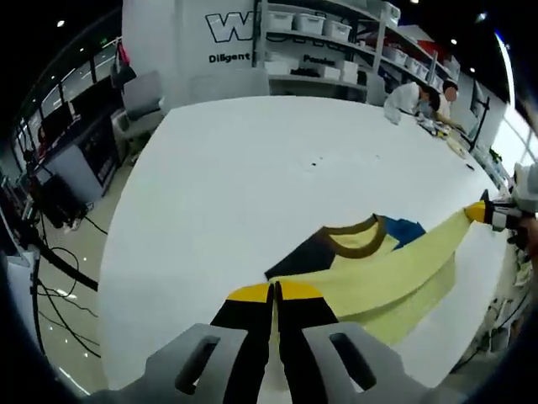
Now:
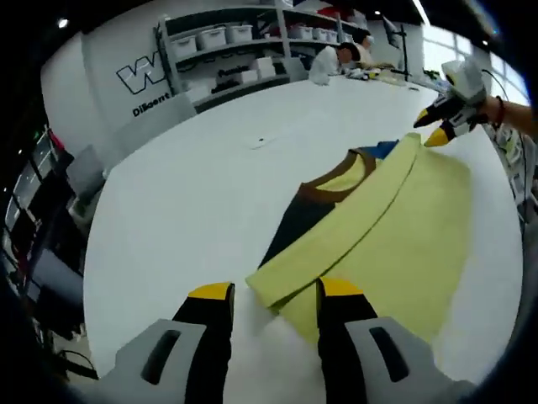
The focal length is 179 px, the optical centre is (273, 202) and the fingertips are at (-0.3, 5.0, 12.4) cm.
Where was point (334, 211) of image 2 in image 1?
[333, 270]
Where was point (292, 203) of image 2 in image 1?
[309, 239]
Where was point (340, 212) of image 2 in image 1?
[336, 275]
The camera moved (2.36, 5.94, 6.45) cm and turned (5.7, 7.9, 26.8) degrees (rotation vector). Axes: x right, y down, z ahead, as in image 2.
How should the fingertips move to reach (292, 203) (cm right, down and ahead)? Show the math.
In image 1: (309, 239)
Lens distortion: small
Corrected for the turn = (309, 239) rotated by (-5.7, -7.9, -26.8) degrees = (302, 242)
Disparity in y = 242 − 203 = 39 px
Pixels from centre = 242 − 202 = 40 px
Depth = (focal length × move down − pixels from centre × move ahead) / disparity = (179 × 5.94 − 40 × 6.45) / 39 = (1063.26 − 258) / 39 = 805.26 / 39 = 20.6 cm
Right of the camera = (x − centre x) × depth / focal length = (292 − 273) × 20.6 / 179 = 2.2 cm
Down from the camera = (y − centre y) × depth / focal length = (203 − 202) × 20.6 / 179 = 0.1 cm
Offset = (right, down, depth) − fingertips = (2.2, 0.1, 20.6) − (-0.3, 5.0, 12.4) = (2.5, -4.9, 8.2) cm
Between the fingers? no
